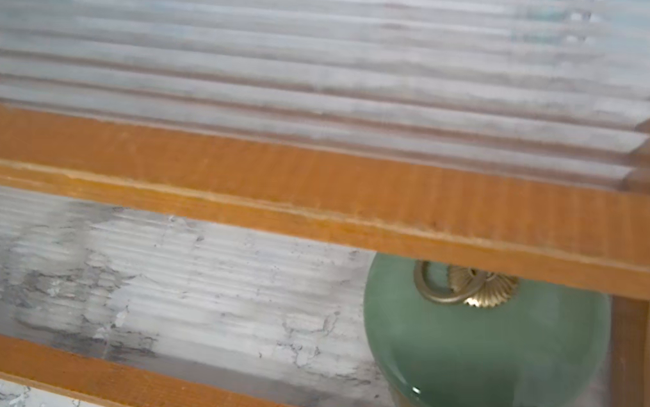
Query: Where along the depth axis is the spot at pixel 271,225, counting from the camera?
Result: Approximately 10.2 centimeters.
Query: How far is the spot at pixel 422,390 to the spot at pixel 79,165?
Result: Approximately 10.4 centimeters.
Query: For my depth test, please say which of the spot at pixel 207,256 and the spot at pixel 79,165 is the farther object.
Result: The spot at pixel 207,256.
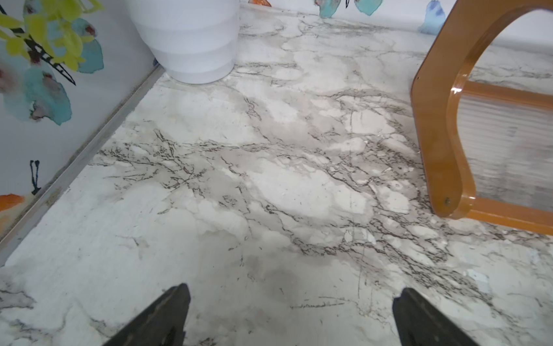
Query: Where along the depth axis is the spot at pixel 533,31, counting from the camera?
Result: Approximately 33.8 centimeters.
Query: How far is the spot at pixel 533,31 to the spot at pixel 215,318?
Result: Approximately 59.6 centimeters.
Query: For my depth test, please say which of the spot at pixel 452,27 and the spot at pixel 215,318 is the farther object.
Result: The spot at pixel 452,27.
